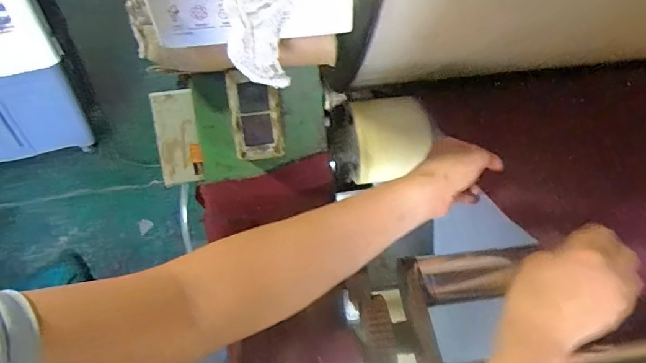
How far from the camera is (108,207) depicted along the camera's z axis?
203.4 centimetres

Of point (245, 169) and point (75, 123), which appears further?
point (75, 123)

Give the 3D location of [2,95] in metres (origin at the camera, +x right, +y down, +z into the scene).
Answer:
(-1.239, -0.332, 1.742)

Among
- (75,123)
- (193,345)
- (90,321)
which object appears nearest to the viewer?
(90,321)

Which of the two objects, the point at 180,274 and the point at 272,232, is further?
the point at 272,232

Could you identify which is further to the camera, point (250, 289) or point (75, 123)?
point (75, 123)

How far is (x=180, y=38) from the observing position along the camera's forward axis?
341 millimetres

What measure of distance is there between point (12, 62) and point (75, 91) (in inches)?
9.00

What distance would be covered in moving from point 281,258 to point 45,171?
2.01m

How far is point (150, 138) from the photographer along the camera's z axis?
2006 millimetres

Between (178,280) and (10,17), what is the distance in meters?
1.69

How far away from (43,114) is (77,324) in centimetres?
187.9

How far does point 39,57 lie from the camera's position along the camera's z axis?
1666 mm

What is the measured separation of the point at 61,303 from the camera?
304mm

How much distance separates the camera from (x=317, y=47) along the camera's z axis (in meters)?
0.37

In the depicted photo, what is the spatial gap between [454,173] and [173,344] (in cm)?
28.6

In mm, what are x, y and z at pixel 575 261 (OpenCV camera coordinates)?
(206, 65, 367)

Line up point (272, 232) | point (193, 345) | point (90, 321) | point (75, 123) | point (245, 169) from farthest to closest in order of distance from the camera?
point (75, 123) > point (245, 169) > point (272, 232) > point (193, 345) > point (90, 321)

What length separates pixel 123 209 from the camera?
2.04m

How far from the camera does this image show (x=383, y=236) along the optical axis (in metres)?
0.41

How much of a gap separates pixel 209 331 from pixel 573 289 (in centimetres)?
28.4

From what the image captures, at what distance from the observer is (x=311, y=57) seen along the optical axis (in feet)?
1.26

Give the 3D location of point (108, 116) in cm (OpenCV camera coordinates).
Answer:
(-94.9, -28.6, 198.9)
